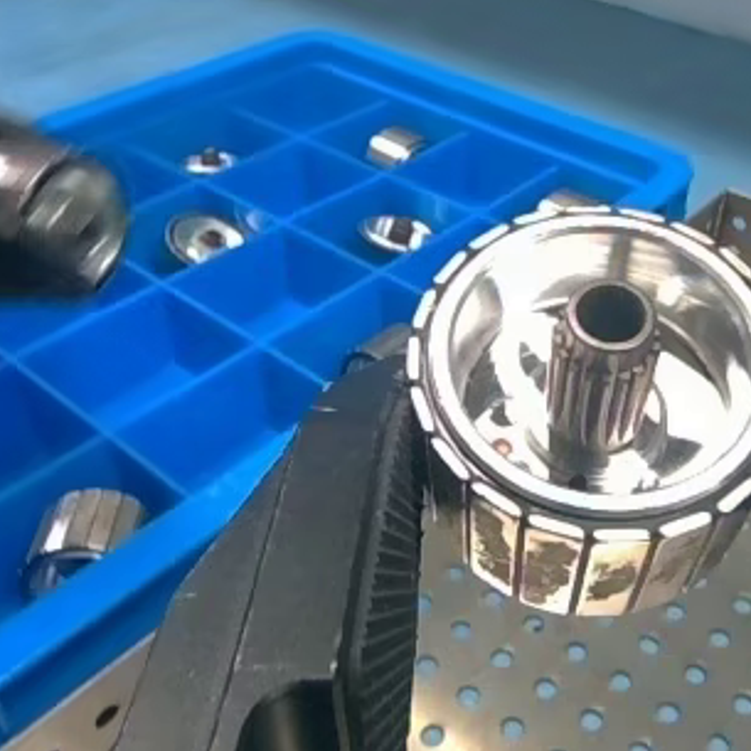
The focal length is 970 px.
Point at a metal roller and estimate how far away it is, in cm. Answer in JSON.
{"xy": [606, 405], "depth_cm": 8.3}
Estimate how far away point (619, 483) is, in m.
0.083
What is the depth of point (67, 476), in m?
0.270
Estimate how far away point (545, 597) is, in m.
0.087
